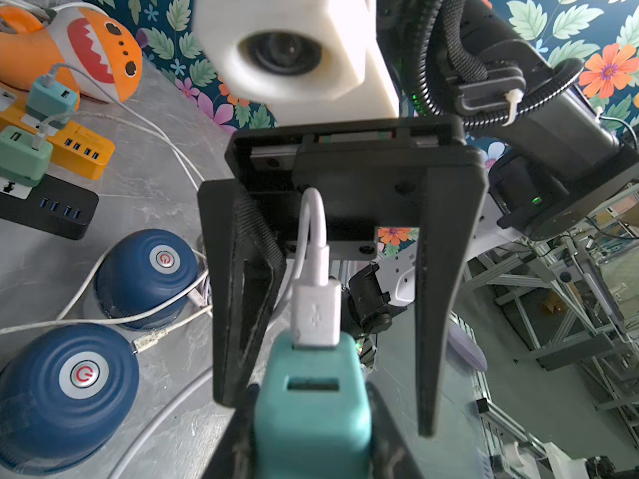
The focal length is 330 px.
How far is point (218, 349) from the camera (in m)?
0.127
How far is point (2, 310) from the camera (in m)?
0.306
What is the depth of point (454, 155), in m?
0.115
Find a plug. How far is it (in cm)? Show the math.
Pixel: (17, 161)
Opposite edges: (10, 179), (30, 133)
Apparent span = sqrt((30 - 10)**2 + (179 - 133)**2) = 50 px
Actual span ~ 5.0 cm
Depth = focal length * actual span / apparent span = 330 * 5.0 / 50 = 33.0 cm
